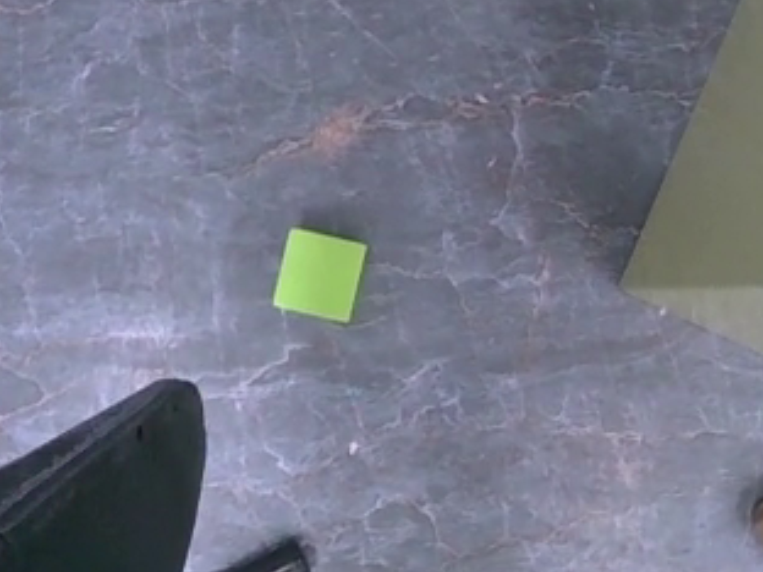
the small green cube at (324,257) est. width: 0.024 m
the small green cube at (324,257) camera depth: 0.327 m
